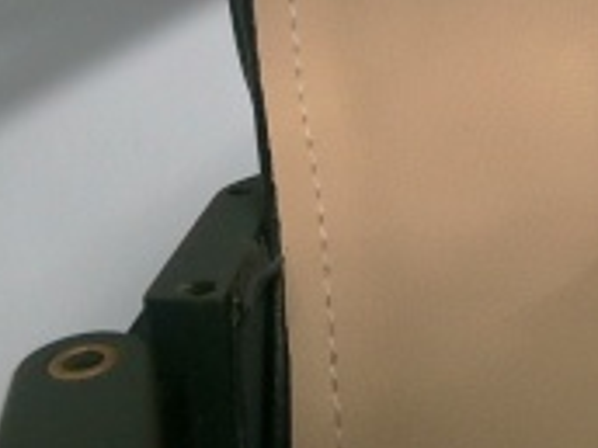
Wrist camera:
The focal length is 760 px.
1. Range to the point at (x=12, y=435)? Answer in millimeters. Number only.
67
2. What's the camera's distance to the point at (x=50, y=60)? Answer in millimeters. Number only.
235
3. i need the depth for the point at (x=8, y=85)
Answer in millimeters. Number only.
230
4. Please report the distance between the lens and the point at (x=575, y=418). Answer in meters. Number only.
0.081
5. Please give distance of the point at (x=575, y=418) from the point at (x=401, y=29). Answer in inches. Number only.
1.9
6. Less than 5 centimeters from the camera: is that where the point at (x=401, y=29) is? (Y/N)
N
